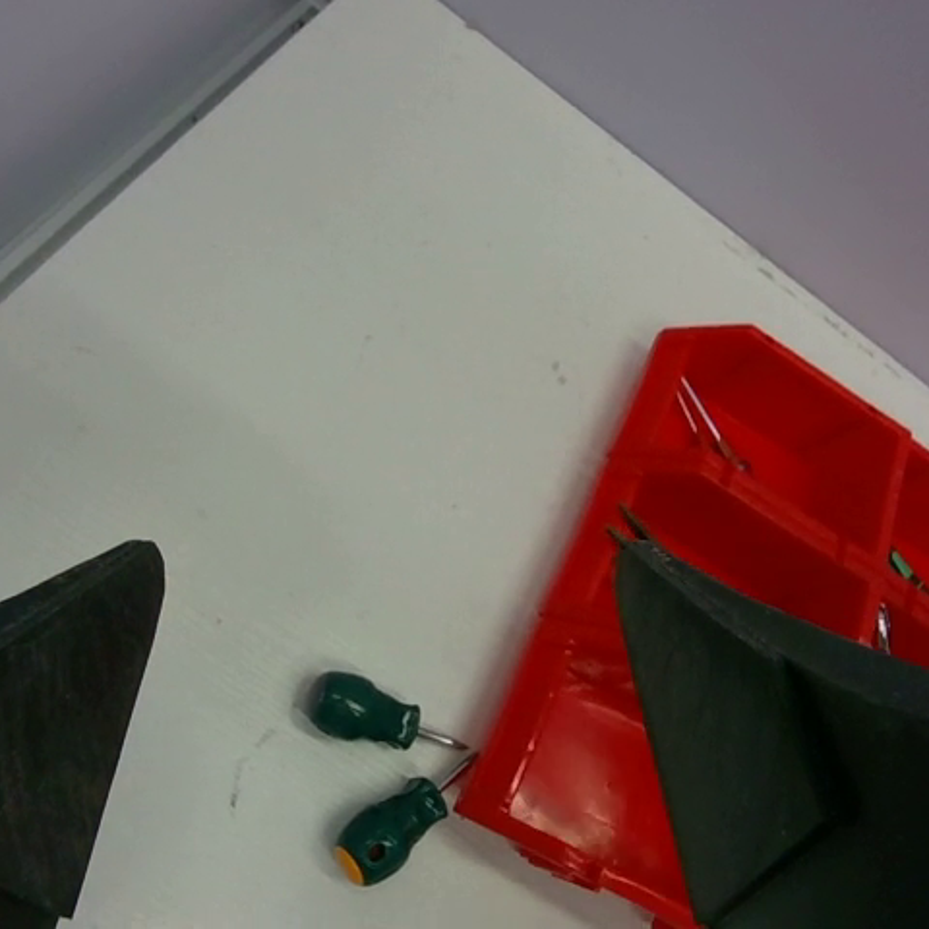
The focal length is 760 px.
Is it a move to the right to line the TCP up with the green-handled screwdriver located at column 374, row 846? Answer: No.
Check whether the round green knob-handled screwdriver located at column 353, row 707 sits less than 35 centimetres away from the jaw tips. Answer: Yes.
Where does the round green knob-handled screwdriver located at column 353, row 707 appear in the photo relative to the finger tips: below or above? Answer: Below.
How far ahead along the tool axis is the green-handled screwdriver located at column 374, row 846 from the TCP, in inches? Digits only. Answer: 0.4
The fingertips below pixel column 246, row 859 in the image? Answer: No.
